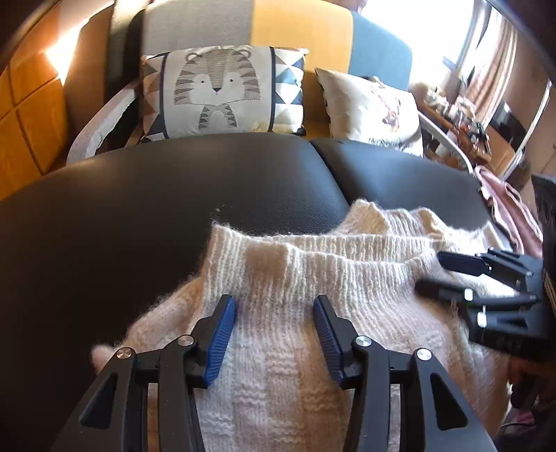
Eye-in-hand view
**Camera-to-spot at pixel (190, 163) range? Measure in centimetres.**
21.5

**Camera-to-spot at pixel (168, 401) range? Measure in centimetres.**
4.5

**Camera-to-spot at pixel (415, 346) range? Measure in centimetres.**
10.5

